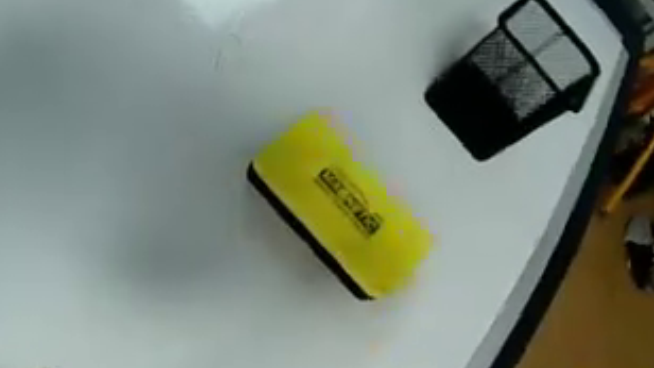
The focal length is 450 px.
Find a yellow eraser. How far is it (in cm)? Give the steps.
Pixel: (332, 198)
Opposite edges: (278, 137), (407, 282)
Size in the image = sqrt((407 - 278)**2 + (282 - 137)**2) = 194 px
Actual size ~ 10.9 cm
Distance from the camera = focal length * actual size / size in the image = 450 * 10.9 / 194 = 25.3 cm
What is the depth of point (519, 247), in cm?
31.5
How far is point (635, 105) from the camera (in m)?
1.544
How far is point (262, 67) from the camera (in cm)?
29.1
